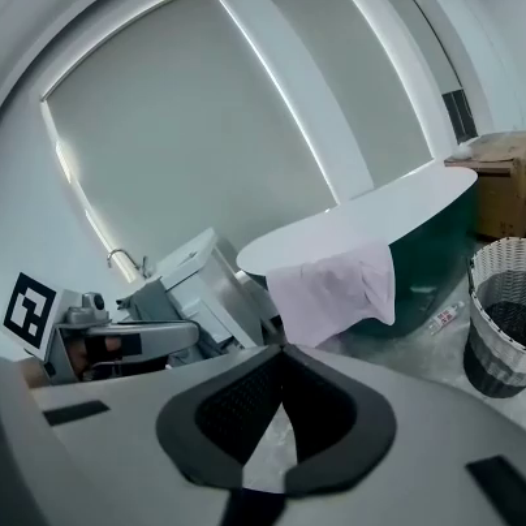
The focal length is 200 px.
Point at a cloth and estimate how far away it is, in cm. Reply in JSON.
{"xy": [336, 289], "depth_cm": 49.5}
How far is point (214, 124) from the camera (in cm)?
104.7
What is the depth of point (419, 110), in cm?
118.0
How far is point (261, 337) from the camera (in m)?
0.978
